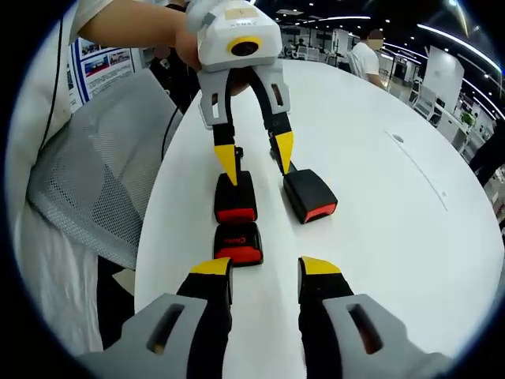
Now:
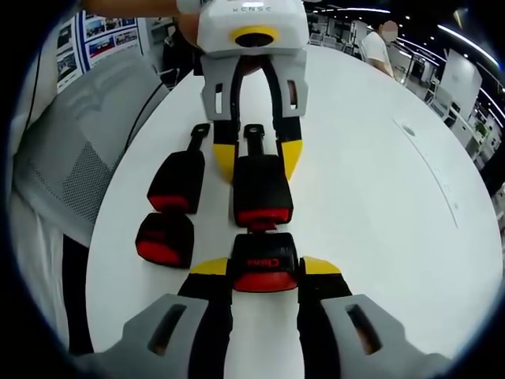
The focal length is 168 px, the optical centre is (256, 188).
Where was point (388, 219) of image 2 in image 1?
[390, 210]
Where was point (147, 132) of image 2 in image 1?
[175, 153]
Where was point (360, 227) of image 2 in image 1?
[372, 218]
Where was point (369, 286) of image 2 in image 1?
[386, 258]
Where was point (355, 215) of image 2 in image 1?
[366, 210]
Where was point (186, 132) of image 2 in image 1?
hidden
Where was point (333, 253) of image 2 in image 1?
[357, 237]
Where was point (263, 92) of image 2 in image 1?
hidden
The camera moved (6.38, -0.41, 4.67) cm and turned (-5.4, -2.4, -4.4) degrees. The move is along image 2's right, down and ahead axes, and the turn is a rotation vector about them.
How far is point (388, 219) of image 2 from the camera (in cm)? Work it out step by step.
Same point in image 1: (390, 210)
Lens distortion: too large to triangulate
Depth ~ 15.9 cm
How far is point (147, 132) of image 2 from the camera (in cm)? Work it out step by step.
Same point in image 1: (175, 153)
Lens distortion: too large to triangulate
Depth ~ 25.9 cm
